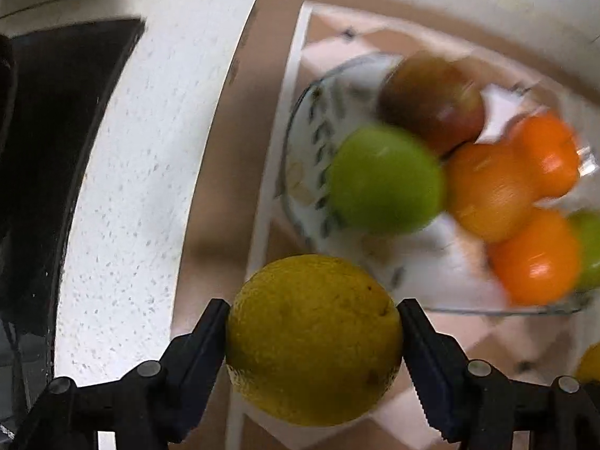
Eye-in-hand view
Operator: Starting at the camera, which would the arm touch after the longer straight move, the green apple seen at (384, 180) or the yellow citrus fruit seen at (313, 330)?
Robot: The green apple.
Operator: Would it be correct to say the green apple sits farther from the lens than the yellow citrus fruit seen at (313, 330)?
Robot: Yes.
